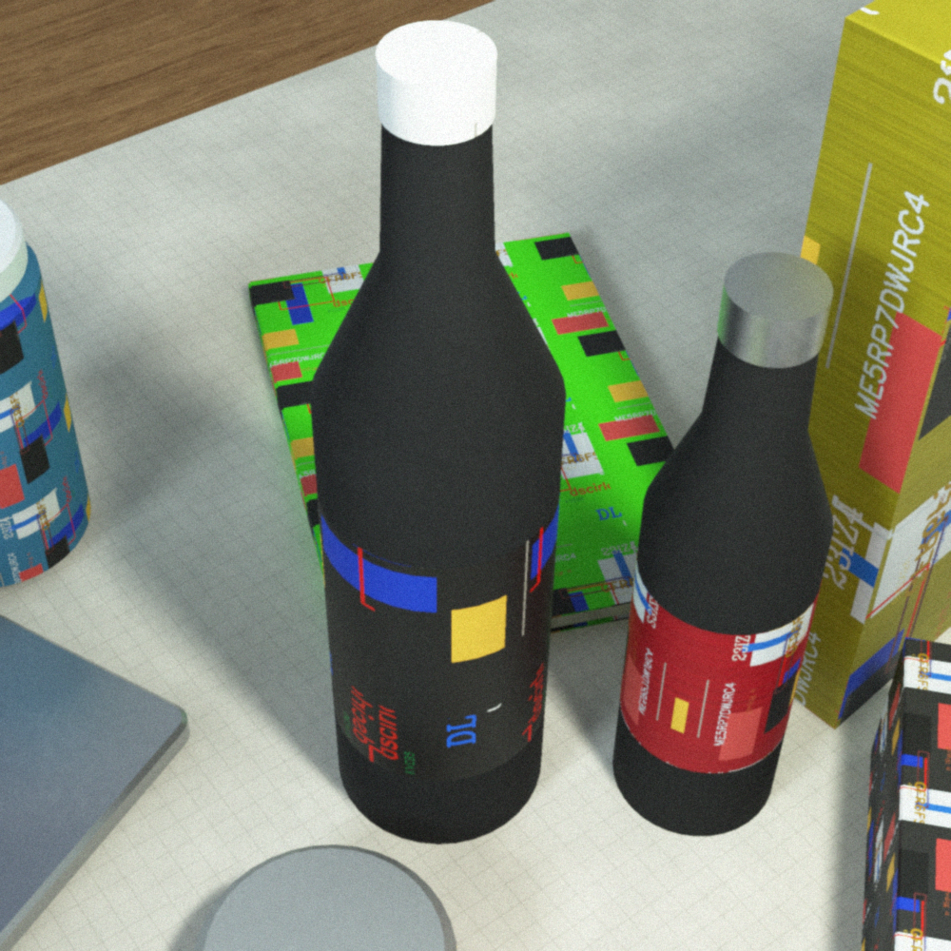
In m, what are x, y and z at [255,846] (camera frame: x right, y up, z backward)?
(-0.079, -0.133, -0.612)

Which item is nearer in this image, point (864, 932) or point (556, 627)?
point (864, 932)

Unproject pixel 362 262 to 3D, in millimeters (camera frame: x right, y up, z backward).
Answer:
(-56, 105, -844)

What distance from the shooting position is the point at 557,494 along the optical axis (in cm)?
52.5

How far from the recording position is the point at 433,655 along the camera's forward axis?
53.6 cm

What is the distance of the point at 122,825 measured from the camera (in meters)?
0.62

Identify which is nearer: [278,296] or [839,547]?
[839,547]

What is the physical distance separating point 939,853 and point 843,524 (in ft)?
0.38

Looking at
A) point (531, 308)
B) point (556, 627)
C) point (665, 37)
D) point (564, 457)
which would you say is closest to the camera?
point (556, 627)

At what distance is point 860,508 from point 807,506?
0.220ft

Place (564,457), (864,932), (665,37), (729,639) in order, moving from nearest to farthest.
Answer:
(729,639) < (864,932) < (564,457) < (665,37)

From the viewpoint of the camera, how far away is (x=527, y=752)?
60.1 cm

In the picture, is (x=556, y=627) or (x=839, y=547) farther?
(x=556, y=627)

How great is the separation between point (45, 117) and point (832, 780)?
1.96m

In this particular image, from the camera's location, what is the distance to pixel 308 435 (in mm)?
744

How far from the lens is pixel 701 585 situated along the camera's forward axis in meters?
0.52

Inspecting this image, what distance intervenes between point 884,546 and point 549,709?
151 millimetres

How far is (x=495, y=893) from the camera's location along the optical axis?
1.968 feet

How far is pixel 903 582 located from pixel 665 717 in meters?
0.10

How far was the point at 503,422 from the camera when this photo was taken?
47.9cm

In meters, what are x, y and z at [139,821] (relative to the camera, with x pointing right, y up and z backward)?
(-0.122, -0.125, -0.619)

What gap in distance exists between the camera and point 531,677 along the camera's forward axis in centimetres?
56.9

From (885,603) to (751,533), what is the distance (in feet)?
0.40
